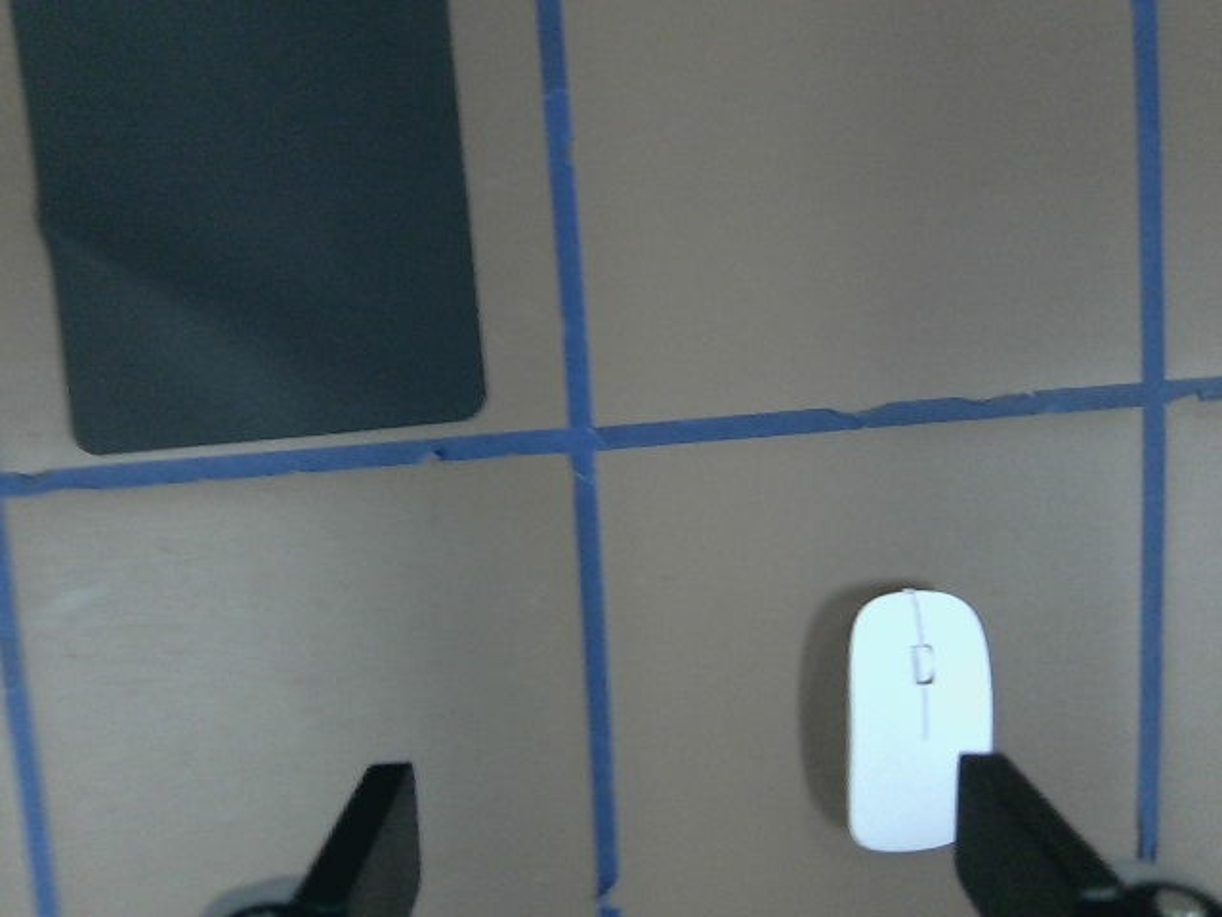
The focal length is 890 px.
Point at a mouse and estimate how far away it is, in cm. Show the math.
Location: (919, 648)
Opposite edges: (920, 591), (920, 849)
Span in the image = 849 - 591 = 258 px
Real span ~ 11.2 cm
Distance from the camera = focal length * real span / span in the image = 890 * 11.2 / 258 = 38.6 cm
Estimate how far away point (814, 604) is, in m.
0.377
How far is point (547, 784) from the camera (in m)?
0.380
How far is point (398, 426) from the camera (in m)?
0.357
